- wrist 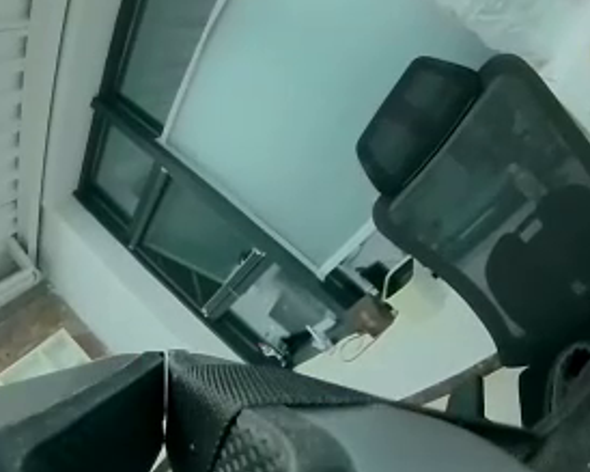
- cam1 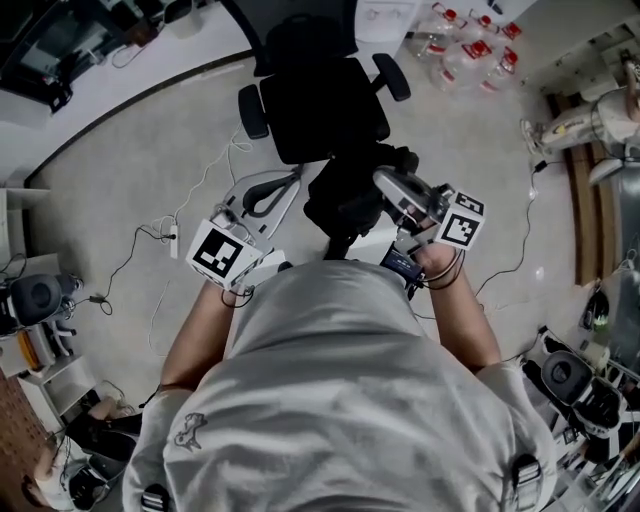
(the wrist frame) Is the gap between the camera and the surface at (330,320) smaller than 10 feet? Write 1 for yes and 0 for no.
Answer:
1
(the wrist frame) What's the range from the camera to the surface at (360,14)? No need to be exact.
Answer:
About 4 feet.
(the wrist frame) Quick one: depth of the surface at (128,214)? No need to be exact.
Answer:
It's about 8 feet away.
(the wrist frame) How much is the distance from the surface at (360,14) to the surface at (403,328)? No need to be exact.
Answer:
~5 feet
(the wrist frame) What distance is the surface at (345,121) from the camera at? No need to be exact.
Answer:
Estimated at 5 feet.
